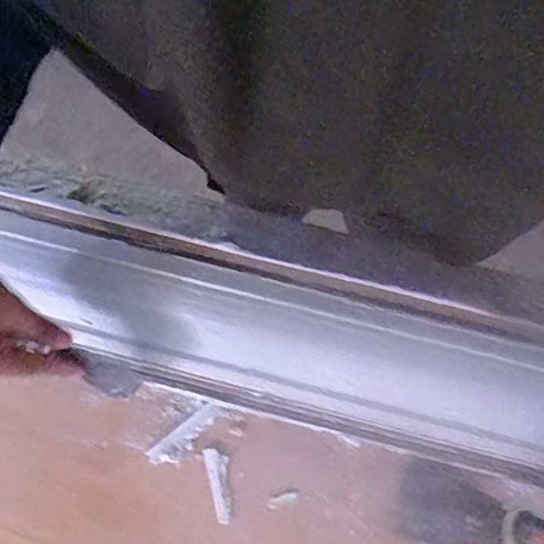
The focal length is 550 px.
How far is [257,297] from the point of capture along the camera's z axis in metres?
0.513

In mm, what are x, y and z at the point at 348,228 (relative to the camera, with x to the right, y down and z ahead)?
(77, -44, 553)

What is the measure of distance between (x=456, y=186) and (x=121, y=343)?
0.344 meters

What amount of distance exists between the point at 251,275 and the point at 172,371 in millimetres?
116

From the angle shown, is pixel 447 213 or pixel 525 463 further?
pixel 447 213

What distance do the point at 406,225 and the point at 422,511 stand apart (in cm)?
26.2

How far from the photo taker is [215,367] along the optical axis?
482 mm

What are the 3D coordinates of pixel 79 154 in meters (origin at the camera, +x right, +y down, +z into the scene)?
(-0.194, -0.119, 0.555)

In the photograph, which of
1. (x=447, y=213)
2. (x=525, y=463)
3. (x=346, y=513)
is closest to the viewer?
(x=525, y=463)

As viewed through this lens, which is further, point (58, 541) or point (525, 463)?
point (58, 541)

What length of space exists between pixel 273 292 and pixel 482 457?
228 millimetres

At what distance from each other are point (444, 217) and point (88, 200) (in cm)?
34.7

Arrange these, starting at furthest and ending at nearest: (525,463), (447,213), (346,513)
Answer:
(447,213), (346,513), (525,463)

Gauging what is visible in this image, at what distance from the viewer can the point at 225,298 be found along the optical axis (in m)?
0.502

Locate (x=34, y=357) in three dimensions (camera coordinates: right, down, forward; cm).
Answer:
(-16.1, 5.8, 37.3)

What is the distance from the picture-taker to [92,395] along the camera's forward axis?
507 millimetres

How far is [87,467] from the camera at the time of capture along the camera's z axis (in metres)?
0.518

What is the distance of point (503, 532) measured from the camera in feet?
1.361

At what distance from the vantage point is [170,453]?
19.19 inches

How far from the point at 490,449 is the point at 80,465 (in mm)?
367

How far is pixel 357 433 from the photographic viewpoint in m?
0.491

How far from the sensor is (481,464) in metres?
0.452
